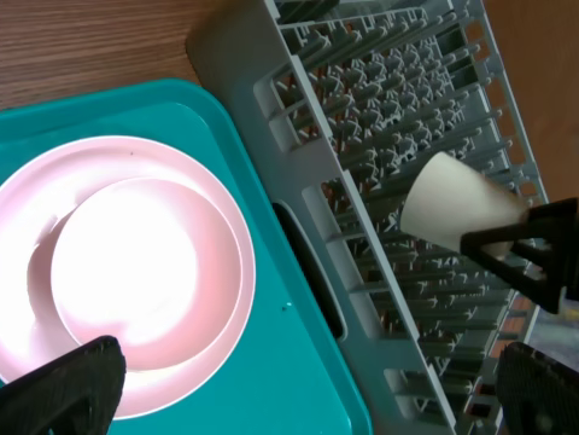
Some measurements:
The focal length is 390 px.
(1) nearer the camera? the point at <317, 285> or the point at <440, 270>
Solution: the point at <317, 285>
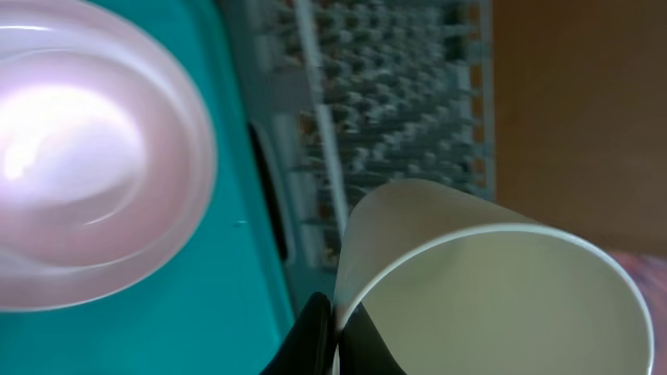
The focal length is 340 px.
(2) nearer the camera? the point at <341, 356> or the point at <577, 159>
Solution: the point at <341, 356>
